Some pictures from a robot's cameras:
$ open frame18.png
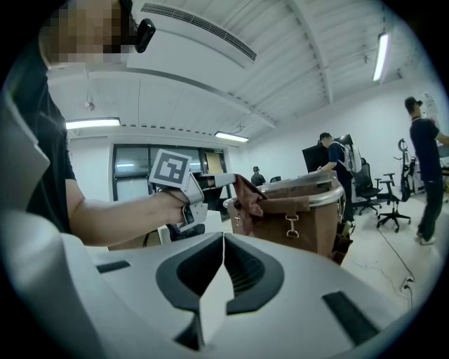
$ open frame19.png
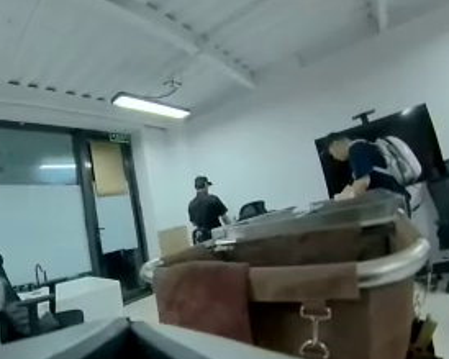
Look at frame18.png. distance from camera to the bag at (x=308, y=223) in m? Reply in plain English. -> The estimated depth of the bag at (x=308, y=223) from the camera is 0.19m.
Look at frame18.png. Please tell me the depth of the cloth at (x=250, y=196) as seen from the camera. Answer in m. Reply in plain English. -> The z-distance from the camera to the cloth at (x=250, y=196) is 0.27m.
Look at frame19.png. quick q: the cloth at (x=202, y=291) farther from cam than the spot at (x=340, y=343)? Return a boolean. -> True
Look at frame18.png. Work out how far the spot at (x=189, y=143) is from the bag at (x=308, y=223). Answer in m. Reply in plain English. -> The vector from the spot at (x=189, y=143) to the bag at (x=308, y=223) has a length of 3.55m.
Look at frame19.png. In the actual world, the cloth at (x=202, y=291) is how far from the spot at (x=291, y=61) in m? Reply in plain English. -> Between the cloth at (x=202, y=291) and the spot at (x=291, y=61), the distance is 3.76m.
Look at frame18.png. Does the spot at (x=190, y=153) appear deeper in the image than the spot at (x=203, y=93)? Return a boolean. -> True
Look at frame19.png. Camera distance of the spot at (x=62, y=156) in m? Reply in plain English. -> The distance from the camera to the spot at (x=62, y=156) is 2.94m.
